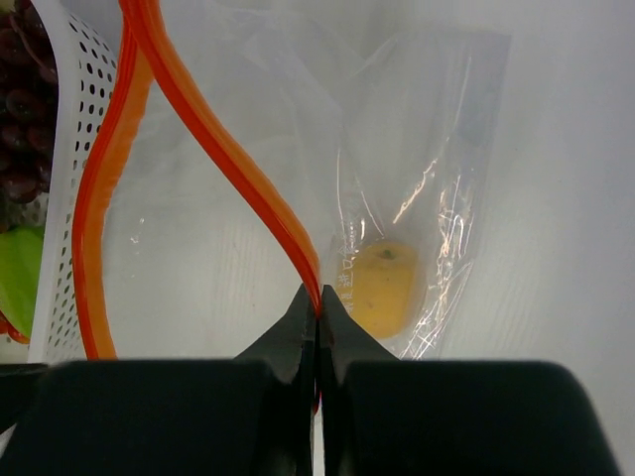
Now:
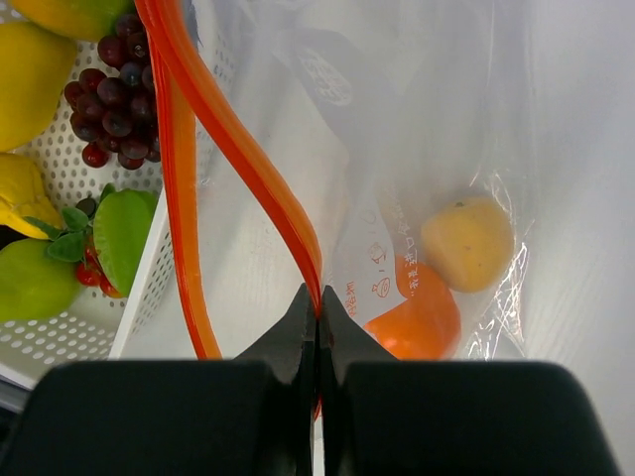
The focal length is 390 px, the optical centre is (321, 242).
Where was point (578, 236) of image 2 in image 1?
[498, 232]
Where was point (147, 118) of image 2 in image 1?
[24, 149]
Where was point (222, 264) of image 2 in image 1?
[142, 293]
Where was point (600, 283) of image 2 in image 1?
[523, 276]
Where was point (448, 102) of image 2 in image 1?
[355, 106]
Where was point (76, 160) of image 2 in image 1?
out of view
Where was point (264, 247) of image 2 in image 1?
[184, 272]
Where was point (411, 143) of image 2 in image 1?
[322, 151]
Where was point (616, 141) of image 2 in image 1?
[524, 135]
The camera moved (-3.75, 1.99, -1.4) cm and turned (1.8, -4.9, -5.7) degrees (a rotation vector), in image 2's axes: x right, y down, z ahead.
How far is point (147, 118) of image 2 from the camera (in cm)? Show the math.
Same point in image 1: (24, 149)
Lens distortion: small
With the camera's turn undone = (24, 149) rotated by (-1.8, 4.9, 5.7) degrees = (85, 141)
Shift in x = 85 − 147 = -62 px
Pixels from centre = 85 − 321 = -236 px
Depth = (focal length × move right − pixels from centre × move ahead) / shift = (390 × (-3.75) − (-236) × (-1.4)) / (-62) = (-1462.5 − 330.4) / (-62) = -1792.9 / (-62) = 28.9 cm
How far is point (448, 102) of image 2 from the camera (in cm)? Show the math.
Same point in image 1: (355, 106)
Lens distortion: small
With the camera's turn undone = (355, 106) rotated by (-1.8, 4.9, 5.7) degrees = (401, 124)
Shift in x = 401 − 448 = -47 px
Pixels from centre = 401 − 321 = 80 px
Depth = (focal length × move right − pixels from centre × move ahead) / shift = (390 × (-3.75) − 80 × (-1.4)) / (-47) = (-1462.5 − (-112)) / (-47) = -1350.5 / (-47) = 28.7 cm
